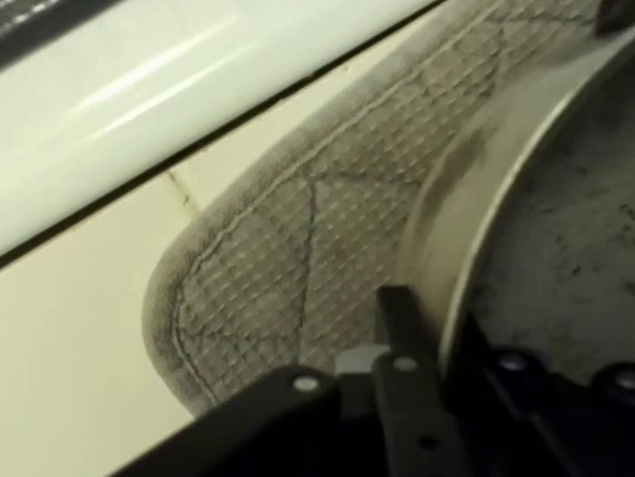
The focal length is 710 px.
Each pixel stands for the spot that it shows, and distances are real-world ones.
The vector from pixel (566,246) to pixel (6,52) has a length of 0.154 m.
From the viewpoint of this photo, pixel (566,246) is 0.183 m away.
The estimated depth of pixel (239,253) from the camera is 0.194 m.
Pixel (239,253) and pixel (362,35) are 0.071 m apart.
Pixel (6,52) has a depth from the camera of 0.184 m.
